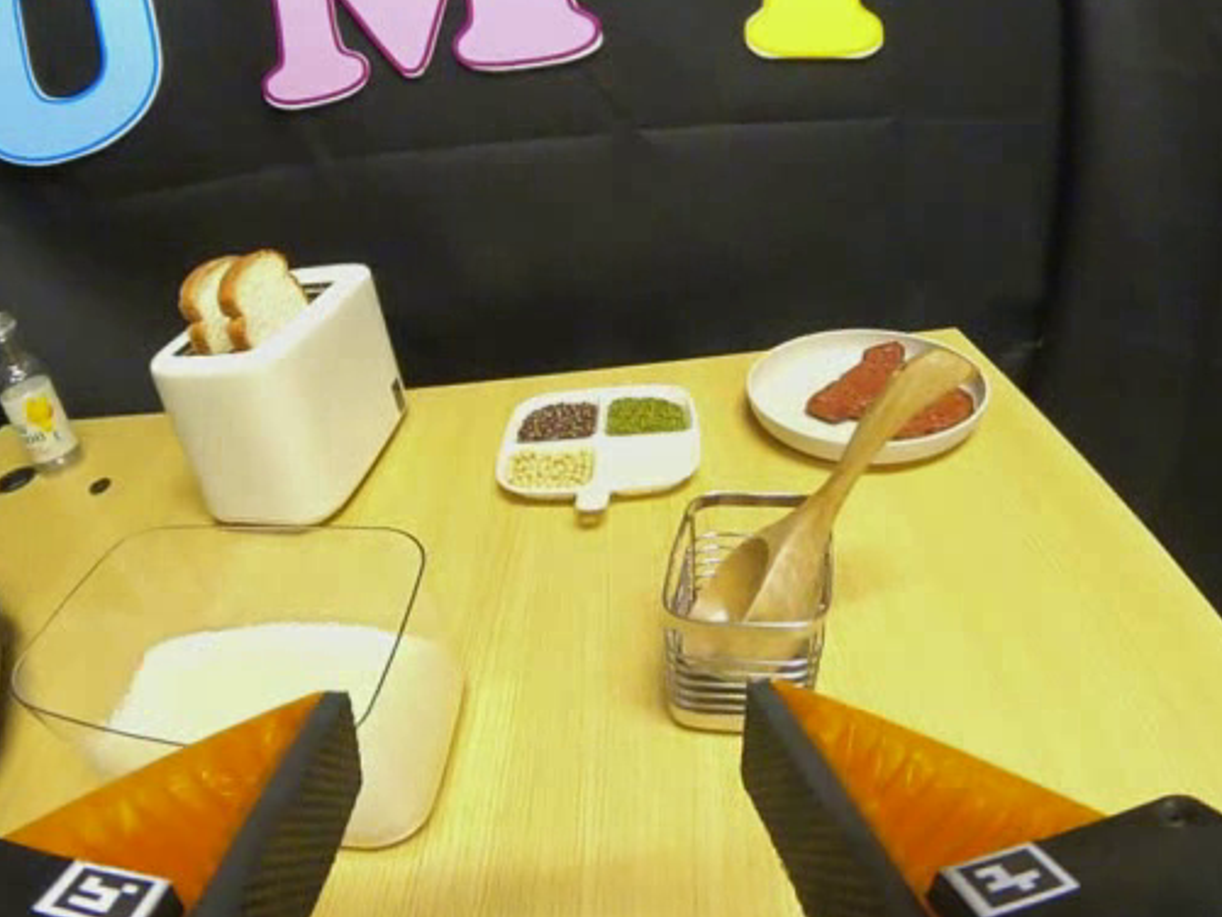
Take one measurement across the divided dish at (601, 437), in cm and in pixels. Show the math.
Actual size ≈ 16.6 cm
Edges: (497, 459), (701, 442)
Size in the image = √((701 - 497)² + (459 - 442)²) = 205 px
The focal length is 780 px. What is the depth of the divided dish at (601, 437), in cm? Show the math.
Distance = focal length · actual size / size in the image = 780 · 16.6 / 205 = 63.2 cm
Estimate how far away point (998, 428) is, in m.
0.54
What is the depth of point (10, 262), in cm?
82.3
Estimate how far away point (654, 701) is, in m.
0.38
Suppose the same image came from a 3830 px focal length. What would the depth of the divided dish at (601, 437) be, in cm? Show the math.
Distance = focal length · actual size / size in the image = 3830 · 16.6 / 205 = 310.1 cm
